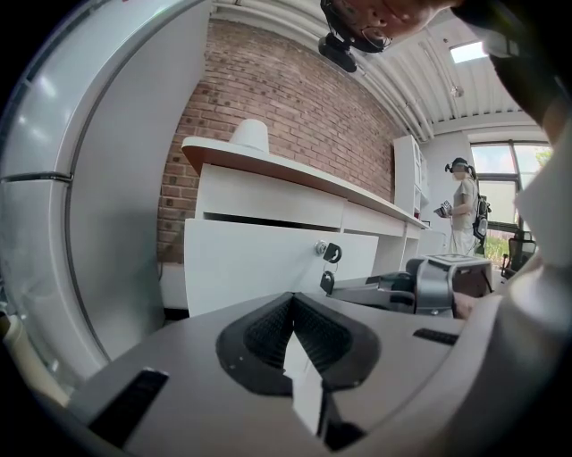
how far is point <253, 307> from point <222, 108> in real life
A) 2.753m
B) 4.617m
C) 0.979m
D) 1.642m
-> C)
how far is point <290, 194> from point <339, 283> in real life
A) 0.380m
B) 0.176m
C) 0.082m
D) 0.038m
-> B)
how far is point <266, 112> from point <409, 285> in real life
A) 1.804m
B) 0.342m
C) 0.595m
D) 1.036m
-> D)
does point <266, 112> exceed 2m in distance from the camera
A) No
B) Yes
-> A)
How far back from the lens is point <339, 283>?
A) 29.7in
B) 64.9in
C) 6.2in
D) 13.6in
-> C)
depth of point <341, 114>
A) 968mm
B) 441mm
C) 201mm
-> A)
